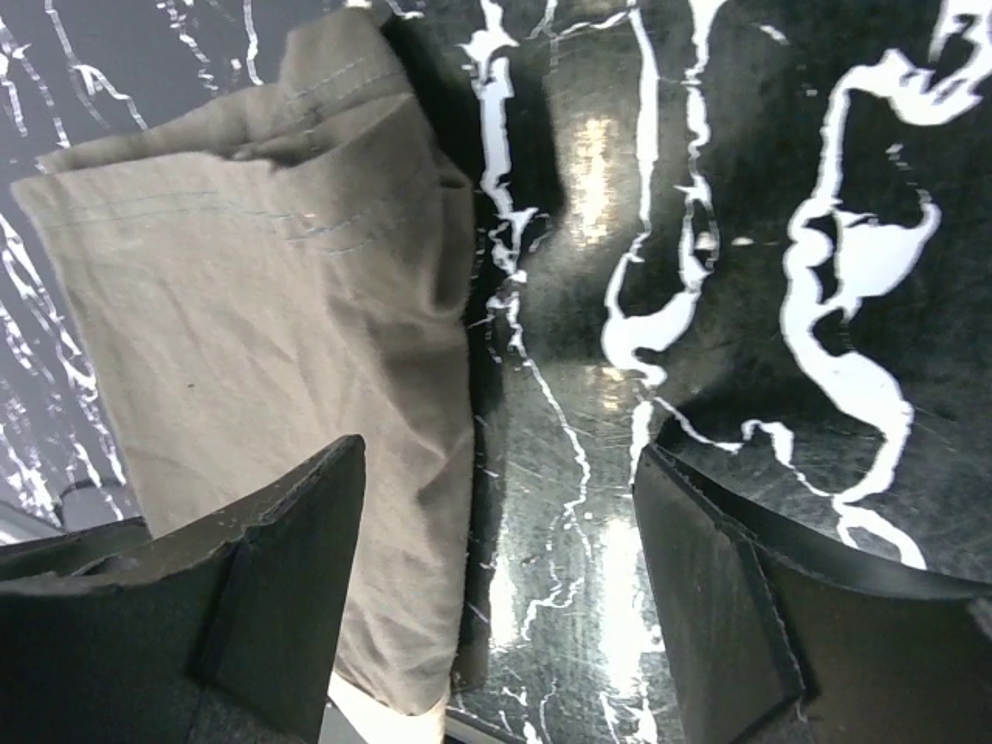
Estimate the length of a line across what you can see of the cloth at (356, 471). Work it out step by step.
Physical size ≈ 20.9 cm
Edges: (208, 104), (446, 692)
Size in the image = √((446 - 208)² + (692 - 104)²) = 634 px
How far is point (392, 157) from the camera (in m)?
0.14
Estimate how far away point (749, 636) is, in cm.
8.0
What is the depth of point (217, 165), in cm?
16.9
